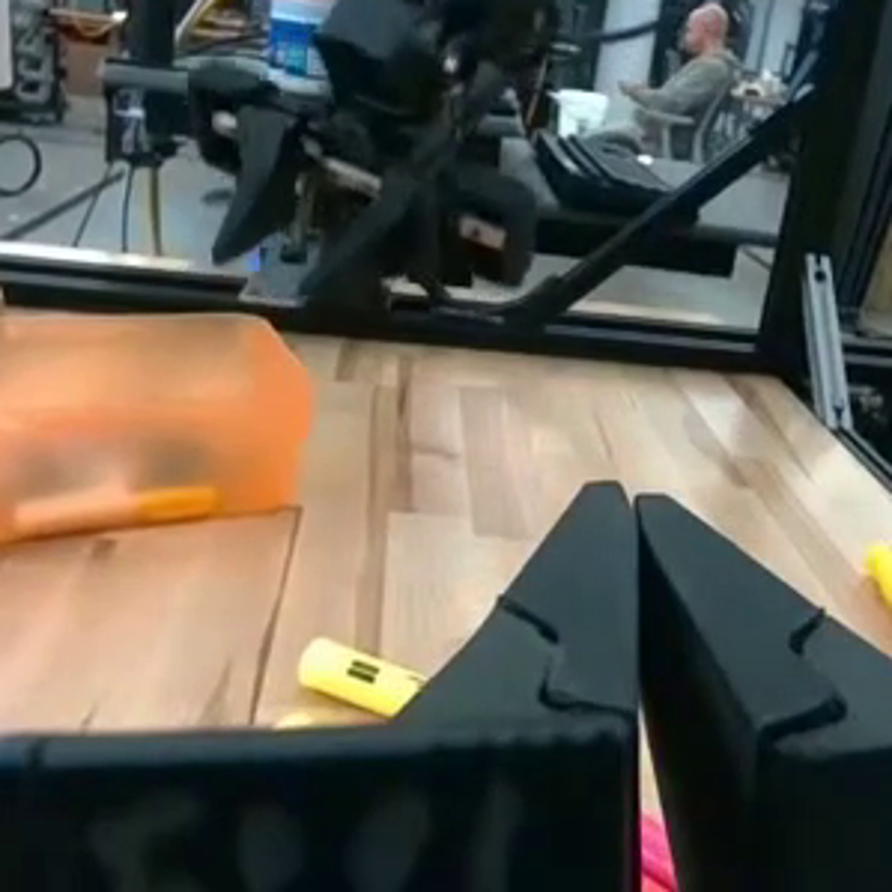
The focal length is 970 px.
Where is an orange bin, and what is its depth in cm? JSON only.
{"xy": [73, 425], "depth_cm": 42.2}
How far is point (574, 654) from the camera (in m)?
0.07
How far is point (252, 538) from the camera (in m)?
0.45
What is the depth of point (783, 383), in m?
0.77
